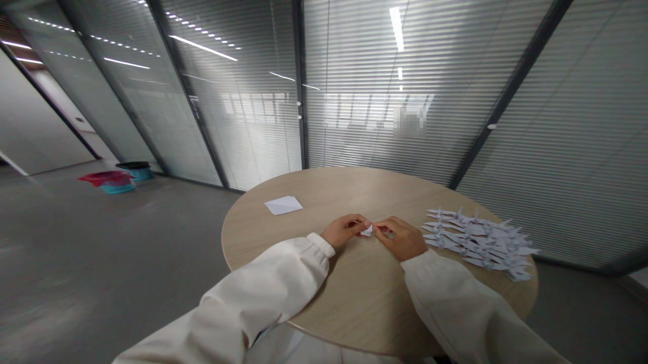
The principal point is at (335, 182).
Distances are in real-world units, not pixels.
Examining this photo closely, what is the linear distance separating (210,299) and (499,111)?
53.03 inches

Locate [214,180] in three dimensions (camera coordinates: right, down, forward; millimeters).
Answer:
(-1521, -38, 2030)

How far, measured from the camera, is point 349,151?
47.82 inches

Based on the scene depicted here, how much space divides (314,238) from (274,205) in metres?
0.267

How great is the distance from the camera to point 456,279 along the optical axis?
23.7 centimetres

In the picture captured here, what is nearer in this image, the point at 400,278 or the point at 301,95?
the point at 400,278

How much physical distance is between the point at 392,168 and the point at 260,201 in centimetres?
97.2

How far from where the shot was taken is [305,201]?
0.550 m

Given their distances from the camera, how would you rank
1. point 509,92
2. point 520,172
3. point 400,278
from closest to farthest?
point 400,278
point 509,92
point 520,172

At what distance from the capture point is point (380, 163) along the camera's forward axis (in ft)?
3.975

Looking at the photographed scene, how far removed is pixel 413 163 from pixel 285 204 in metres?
0.976

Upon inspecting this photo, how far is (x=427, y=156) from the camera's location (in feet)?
3.643

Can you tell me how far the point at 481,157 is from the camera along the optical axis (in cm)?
94.2

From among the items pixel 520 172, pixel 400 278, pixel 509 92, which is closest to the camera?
pixel 400 278

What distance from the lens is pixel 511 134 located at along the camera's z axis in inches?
33.33

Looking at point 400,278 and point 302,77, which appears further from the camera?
point 302,77

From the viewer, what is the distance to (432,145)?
1.087m

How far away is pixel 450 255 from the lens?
0.352 m

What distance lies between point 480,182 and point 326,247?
120.6 centimetres

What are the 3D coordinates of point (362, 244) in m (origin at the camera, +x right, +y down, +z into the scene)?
(0.064, 0.192, 0.377)

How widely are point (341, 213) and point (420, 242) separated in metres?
0.253

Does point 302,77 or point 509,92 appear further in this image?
point 302,77

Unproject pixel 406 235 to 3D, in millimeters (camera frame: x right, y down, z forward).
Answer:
(124, 123, 283)
